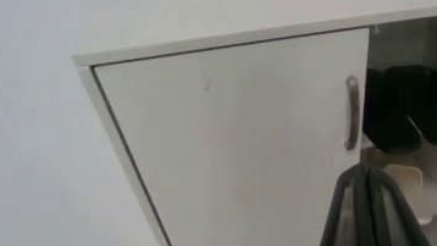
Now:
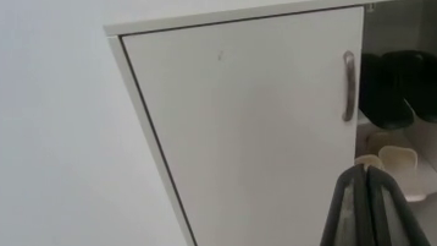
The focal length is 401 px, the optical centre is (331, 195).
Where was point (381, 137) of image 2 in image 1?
[385, 159]
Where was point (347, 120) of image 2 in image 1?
[350, 148]
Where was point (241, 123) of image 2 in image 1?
[232, 154]
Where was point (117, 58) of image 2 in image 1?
[89, 89]
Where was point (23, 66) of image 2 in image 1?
[0, 85]
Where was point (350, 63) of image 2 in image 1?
[354, 86]
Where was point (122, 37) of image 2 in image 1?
[94, 67]
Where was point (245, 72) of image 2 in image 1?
[237, 101]
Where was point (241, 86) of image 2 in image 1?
[232, 116]
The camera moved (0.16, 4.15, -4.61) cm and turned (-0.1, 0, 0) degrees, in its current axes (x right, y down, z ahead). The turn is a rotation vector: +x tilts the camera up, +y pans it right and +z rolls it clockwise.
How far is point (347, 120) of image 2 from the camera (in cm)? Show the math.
Match in image 1: (350, 148)
Lens distortion: small
Corrected for the turn = (350, 148) rotated by (0.1, 0, 0) degrees = (350, 147)
Disparity in y = 147 - 120 = 27 px
Pixels from centre = 147 - 195 = -48 px
Depth = (focal length * move down - pixels from centre * move ahead) / disparity = (401 * 4.15 - (-48) * (-4.61)) / 27 = (1664.15 - 221.28) / 27 = 1442.87 / 27 = 53.4 cm
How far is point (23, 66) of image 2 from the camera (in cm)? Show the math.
Match in image 1: (0, 85)
Lens distortion: small
Corrected for the turn = (0, 85) rotated by (0.1, 0, 0) degrees = (0, 84)
Disparity in x = 0 - 23 = -23 px
Pixels from centre = 0 - 331 = -331 px
Depth = (focal length * move right - pixels from centre * move ahead) / disparity = (401 * 0.16 - (-331) * (-4.61)) / (-23) = (64.16 - 1525.91) / (-23) = -1461.75 / (-23) = 63.6 cm
